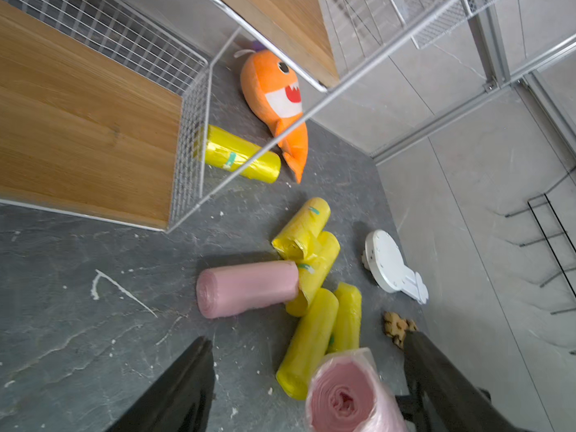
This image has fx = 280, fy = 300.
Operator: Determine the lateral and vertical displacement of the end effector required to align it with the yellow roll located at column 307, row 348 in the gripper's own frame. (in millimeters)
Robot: left 4 millimeters; down 231 millimeters
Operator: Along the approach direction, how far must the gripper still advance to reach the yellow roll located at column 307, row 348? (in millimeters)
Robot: 168 millimeters
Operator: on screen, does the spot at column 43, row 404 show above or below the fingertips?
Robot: below
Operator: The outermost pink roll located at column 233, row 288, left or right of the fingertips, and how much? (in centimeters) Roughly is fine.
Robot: left 8 centimeters
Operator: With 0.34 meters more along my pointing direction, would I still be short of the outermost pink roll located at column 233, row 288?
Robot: no
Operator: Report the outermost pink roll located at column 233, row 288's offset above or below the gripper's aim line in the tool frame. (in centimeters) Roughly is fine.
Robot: down 13 centimeters
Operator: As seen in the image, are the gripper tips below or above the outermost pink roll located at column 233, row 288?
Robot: below
